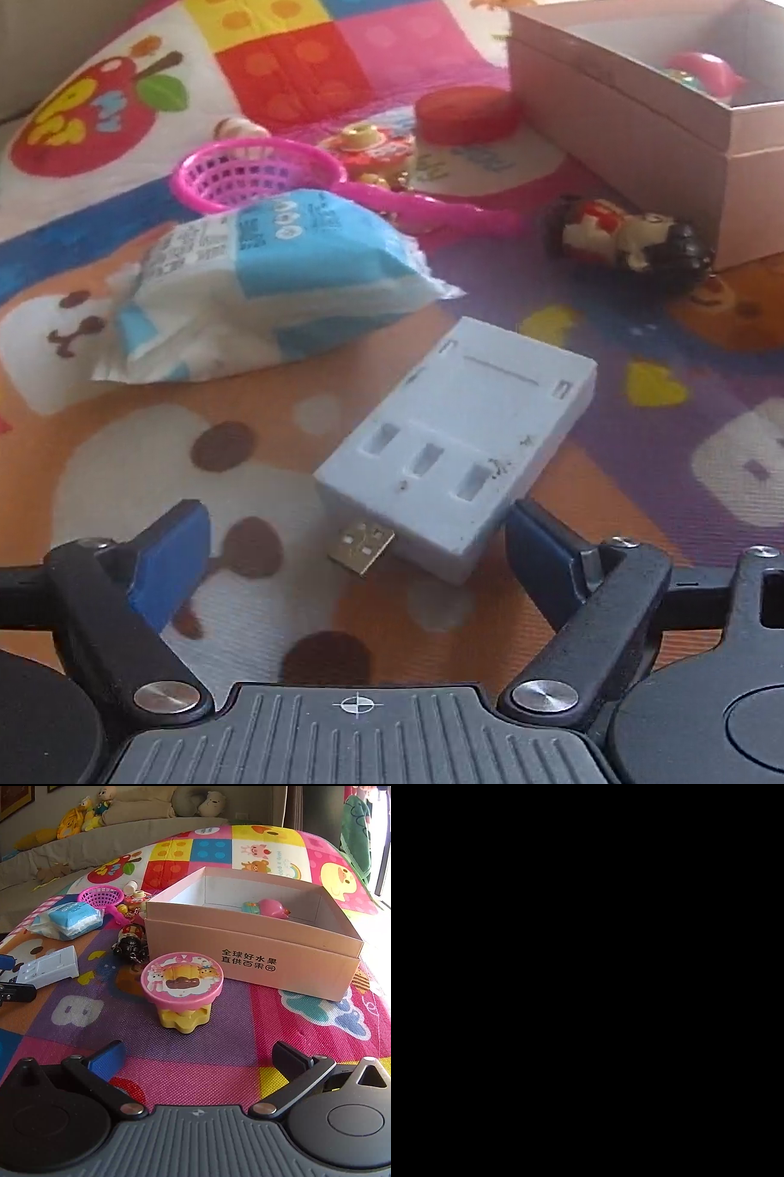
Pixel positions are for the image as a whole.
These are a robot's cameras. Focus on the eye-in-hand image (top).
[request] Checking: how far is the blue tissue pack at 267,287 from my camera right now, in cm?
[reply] roughly 20.9cm
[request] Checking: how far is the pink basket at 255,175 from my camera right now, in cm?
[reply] roughly 32.3cm
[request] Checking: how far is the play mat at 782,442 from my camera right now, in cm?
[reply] roughly 16.4cm
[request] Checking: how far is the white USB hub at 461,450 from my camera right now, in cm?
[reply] roughly 15.3cm
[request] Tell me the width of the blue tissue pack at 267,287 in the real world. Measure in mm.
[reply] roughly 60mm
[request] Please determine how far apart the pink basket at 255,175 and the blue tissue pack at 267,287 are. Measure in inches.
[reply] roughly 5.4in
